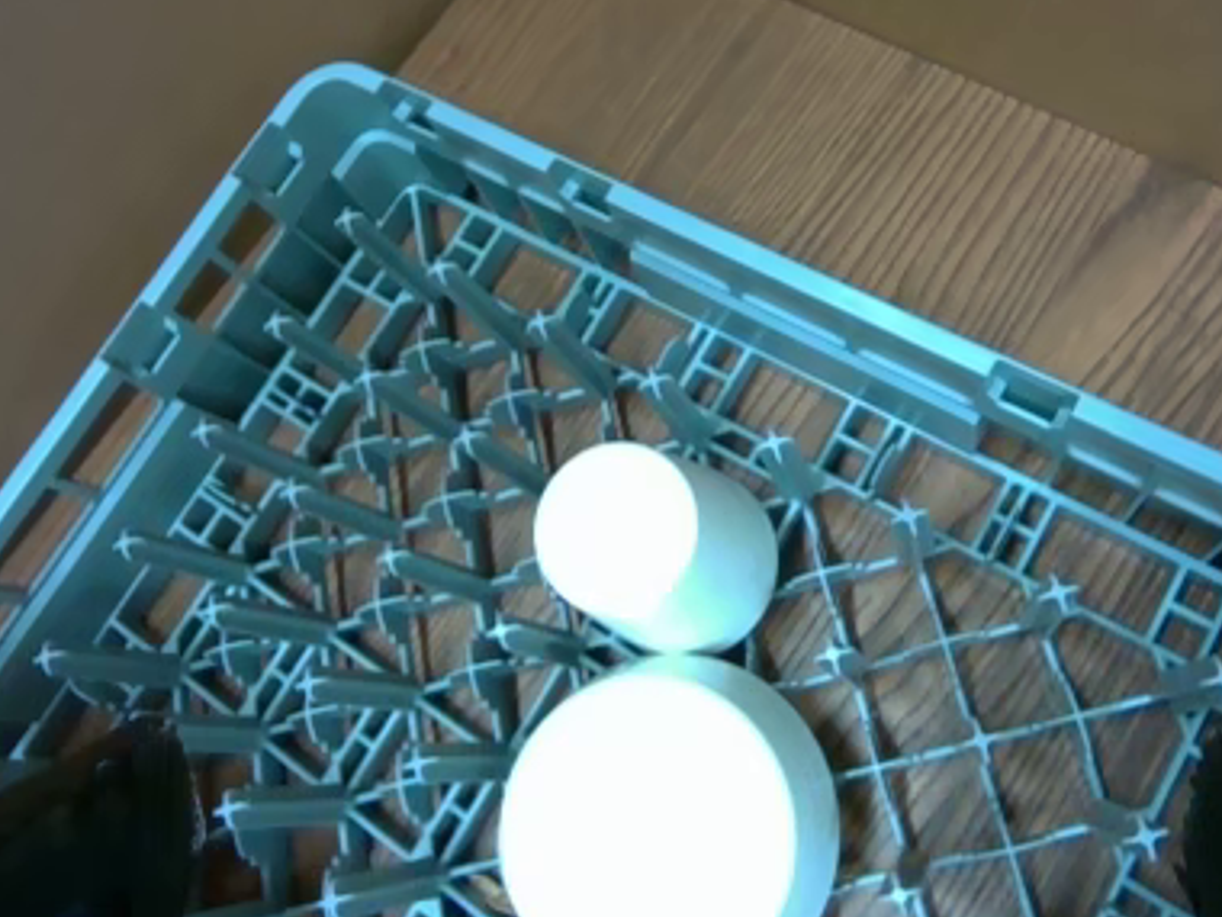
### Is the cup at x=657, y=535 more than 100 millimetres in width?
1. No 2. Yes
1.

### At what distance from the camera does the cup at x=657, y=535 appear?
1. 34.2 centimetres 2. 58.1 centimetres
1.

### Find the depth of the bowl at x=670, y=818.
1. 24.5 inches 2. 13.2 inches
2.

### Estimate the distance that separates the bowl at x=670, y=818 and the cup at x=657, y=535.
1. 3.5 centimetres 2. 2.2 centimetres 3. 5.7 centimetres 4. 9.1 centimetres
4.

